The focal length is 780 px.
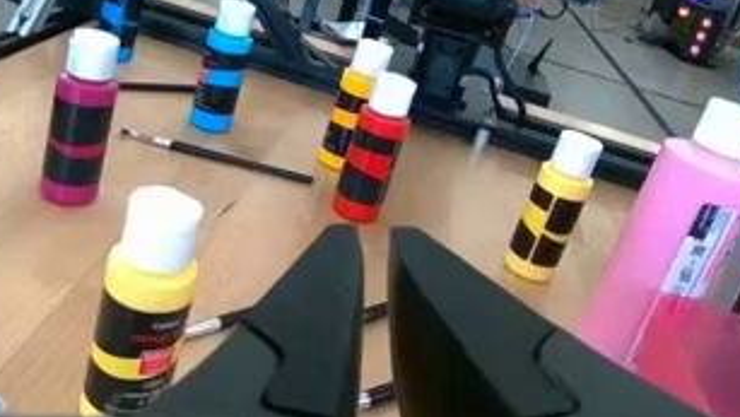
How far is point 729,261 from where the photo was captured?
50.8 centimetres

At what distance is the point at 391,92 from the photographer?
50.3 cm

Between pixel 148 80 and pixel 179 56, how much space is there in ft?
0.27

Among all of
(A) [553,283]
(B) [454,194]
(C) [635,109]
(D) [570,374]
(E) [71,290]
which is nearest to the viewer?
(D) [570,374]

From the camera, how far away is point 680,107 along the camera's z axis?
4299 millimetres

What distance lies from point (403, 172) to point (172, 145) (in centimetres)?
19.0

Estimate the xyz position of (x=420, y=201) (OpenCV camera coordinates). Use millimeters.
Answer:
(37, -7, 598)

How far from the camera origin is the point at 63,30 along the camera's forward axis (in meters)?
0.70

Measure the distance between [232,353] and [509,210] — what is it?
572mm

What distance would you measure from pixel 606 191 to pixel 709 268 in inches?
12.94

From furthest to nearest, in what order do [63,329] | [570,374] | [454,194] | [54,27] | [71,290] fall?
[54,27] > [454,194] > [71,290] > [63,329] > [570,374]

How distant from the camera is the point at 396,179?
0.62 meters

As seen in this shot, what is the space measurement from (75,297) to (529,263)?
0.29 m

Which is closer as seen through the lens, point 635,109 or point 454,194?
point 454,194

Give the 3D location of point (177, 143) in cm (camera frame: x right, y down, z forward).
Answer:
(-13.9, -4.7, 55.1)

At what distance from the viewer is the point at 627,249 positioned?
42.9cm

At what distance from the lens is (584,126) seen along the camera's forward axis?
858 mm

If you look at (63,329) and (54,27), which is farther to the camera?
(54,27)

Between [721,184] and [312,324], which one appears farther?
[721,184]

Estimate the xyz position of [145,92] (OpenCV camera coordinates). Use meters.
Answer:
(-0.185, -0.096, 0.628)

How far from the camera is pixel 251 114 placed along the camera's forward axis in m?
0.65

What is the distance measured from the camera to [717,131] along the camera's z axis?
39.7 centimetres

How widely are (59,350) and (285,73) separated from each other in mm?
462
